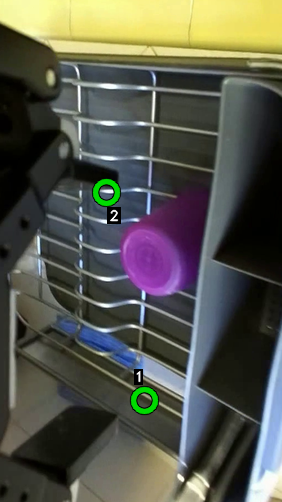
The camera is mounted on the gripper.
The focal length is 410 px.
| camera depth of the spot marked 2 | 42 cm |
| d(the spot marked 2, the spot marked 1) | 21 cm |
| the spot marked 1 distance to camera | 42 cm |
